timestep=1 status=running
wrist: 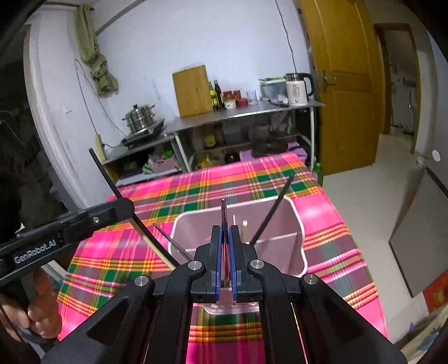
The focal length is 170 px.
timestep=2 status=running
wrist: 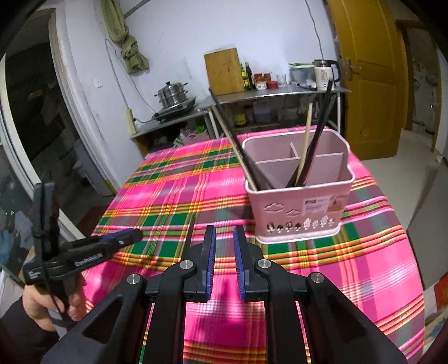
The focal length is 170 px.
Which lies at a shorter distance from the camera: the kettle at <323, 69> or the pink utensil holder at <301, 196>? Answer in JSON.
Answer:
{"estimate": "pink utensil holder"}
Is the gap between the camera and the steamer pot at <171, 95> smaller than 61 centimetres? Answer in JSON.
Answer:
{"estimate": false}
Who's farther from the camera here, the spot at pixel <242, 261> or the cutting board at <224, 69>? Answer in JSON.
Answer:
{"estimate": "cutting board at <224, 69>"}
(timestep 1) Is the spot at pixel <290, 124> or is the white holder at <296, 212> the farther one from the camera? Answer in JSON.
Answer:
{"estimate": "spot at pixel <290, 124>"}
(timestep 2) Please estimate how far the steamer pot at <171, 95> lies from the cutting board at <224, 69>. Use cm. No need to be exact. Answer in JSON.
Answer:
{"estimate_cm": 53}
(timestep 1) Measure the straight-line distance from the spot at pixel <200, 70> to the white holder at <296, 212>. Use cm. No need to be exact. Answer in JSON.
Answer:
{"estimate_cm": 149}
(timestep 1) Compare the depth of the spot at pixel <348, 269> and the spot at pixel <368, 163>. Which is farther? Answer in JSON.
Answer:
{"estimate": "spot at pixel <368, 163>"}
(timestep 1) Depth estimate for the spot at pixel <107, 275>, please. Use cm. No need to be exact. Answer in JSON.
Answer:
{"estimate_cm": 31}
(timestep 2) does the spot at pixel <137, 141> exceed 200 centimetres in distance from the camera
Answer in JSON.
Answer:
{"estimate": false}
